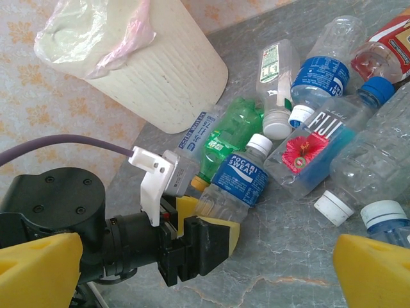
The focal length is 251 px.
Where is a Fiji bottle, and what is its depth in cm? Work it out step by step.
Location: (314, 144)
Edge pixels: (279, 184), (384, 79)
Apparent size = √((384 - 279)² + (184 - 79)²) = 148 px
Actual size ≈ 16.1 cm
Depth = focal length × actual size / apparent size = 251 × 16.1 / 148 = 27.3 cm
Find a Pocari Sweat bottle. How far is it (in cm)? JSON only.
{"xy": [240, 180], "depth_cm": 31.0}
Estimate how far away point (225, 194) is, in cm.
31.3
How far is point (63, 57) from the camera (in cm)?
38.9
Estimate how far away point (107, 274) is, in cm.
23.7
